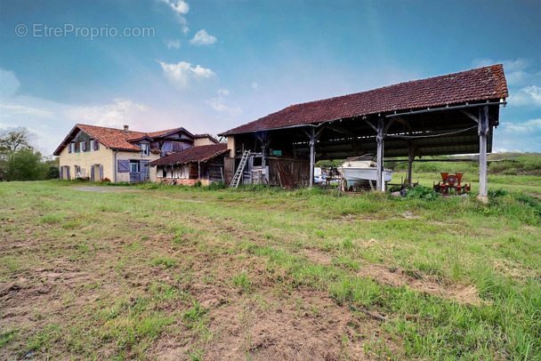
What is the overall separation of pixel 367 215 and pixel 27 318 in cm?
775

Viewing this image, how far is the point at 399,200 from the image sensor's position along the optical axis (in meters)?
9.32

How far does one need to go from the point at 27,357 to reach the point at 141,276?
1373 millimetres

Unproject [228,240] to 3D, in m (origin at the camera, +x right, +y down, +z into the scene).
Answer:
(-0.83, 1.18, 4.70)

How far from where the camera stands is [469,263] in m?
3.53

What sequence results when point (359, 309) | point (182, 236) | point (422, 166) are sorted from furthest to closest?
point (422, 166)
point (182, 236)
point (359, 309)

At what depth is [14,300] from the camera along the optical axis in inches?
104

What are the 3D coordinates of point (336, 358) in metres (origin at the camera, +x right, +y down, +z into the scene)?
(0.52, 1.41, 1.89)

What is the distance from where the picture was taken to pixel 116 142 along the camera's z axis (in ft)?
80.6

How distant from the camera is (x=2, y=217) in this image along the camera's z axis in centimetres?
627

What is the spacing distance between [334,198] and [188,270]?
792 centimetres

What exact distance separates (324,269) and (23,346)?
3.14m

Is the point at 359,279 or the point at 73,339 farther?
the point at 359,279

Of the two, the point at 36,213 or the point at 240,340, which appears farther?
the point at 36,213

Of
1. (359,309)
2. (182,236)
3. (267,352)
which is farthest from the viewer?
(182,236)

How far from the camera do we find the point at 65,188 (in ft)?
60.6

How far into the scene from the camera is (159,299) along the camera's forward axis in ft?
8.76

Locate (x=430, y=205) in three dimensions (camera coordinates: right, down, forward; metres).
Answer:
(5.54, 0.88, 8.30)

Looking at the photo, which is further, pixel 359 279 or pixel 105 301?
pixel 359 279

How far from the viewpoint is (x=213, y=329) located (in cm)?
219

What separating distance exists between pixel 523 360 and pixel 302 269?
85.2 inches

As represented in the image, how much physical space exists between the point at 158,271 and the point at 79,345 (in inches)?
54.7

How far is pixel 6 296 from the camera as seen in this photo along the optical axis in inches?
106
